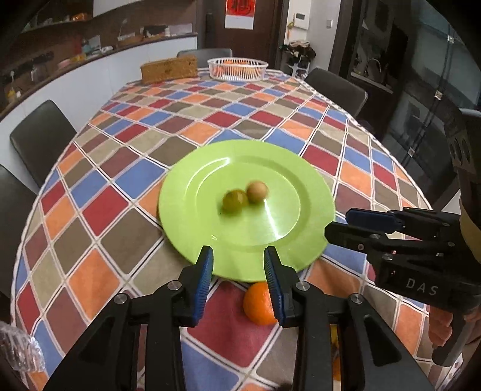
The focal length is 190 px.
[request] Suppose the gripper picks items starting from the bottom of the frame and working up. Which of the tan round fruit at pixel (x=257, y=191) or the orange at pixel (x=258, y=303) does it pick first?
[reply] The orange.
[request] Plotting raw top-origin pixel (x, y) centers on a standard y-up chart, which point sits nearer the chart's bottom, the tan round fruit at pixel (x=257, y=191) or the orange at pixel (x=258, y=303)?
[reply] The tan round fruit.
